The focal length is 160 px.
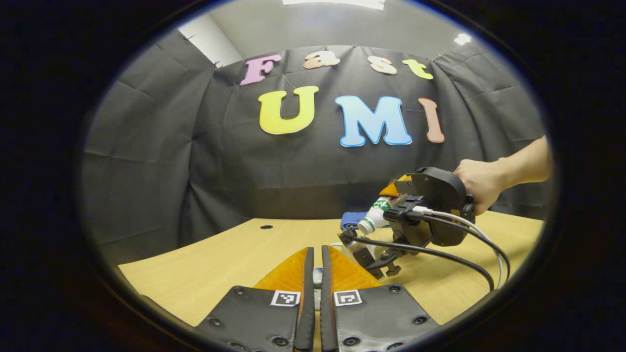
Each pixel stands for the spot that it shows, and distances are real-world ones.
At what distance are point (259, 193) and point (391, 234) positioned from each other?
0.642 m

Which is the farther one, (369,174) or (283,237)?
(369,174)

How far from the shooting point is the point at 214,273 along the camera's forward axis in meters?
0.249

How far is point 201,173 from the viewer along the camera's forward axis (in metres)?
0.748

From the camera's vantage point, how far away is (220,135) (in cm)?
78.6

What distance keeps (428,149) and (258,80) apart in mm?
1154

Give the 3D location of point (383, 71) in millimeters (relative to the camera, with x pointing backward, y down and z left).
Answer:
(-735, -780, -458)

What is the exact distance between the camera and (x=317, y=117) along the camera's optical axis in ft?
2.497

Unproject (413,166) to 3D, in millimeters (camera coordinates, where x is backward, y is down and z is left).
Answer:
(-687, -59, -511)

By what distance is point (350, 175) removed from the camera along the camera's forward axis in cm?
72.5

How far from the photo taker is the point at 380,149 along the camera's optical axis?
71.3 cm

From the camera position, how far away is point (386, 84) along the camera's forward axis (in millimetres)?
732

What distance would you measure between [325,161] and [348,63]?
789 mm

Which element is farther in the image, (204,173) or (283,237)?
(204,173)

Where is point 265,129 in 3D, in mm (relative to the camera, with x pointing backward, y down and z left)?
(-778, -282, 254)

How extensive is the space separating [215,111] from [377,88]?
1017 millimetres

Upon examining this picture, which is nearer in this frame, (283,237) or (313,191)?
(283,237)

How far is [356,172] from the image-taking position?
0.722 m

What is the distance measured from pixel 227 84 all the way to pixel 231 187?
85.0cm

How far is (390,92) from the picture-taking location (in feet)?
2.382

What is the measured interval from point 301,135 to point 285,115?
0.168 m
